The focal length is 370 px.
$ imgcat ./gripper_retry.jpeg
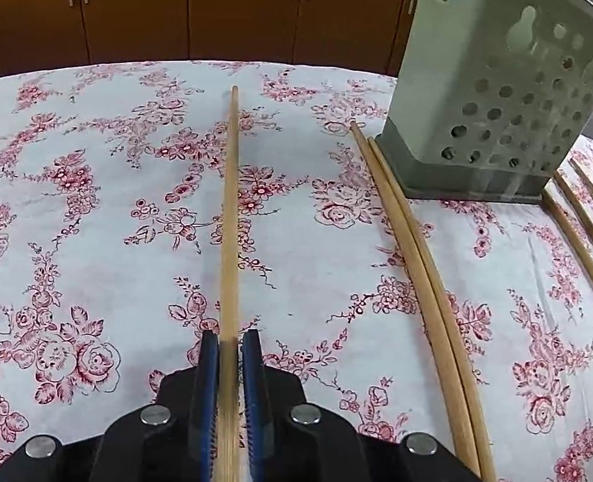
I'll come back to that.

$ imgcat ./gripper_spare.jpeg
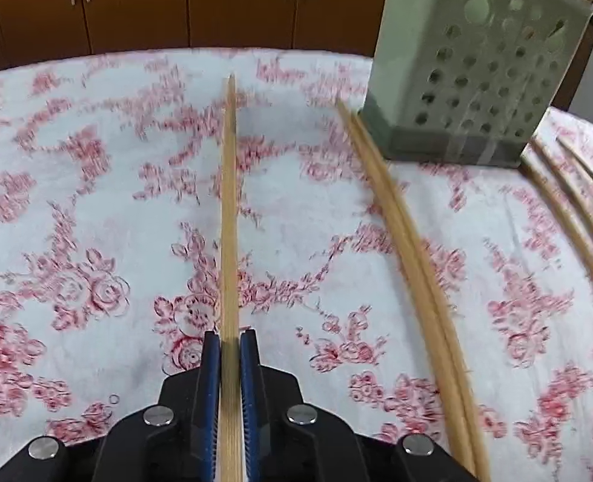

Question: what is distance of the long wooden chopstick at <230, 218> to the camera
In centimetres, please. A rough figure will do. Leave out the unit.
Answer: 16

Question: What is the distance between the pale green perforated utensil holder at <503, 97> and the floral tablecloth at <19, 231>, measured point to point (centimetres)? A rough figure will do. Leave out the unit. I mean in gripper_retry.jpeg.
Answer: 25

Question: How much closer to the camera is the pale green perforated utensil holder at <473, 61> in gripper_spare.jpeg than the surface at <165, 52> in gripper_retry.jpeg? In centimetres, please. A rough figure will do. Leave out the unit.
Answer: 99

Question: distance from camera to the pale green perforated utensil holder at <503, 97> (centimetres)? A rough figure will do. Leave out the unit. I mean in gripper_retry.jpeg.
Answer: 16

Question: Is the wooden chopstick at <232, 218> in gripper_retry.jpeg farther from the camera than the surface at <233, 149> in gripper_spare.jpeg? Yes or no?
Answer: no

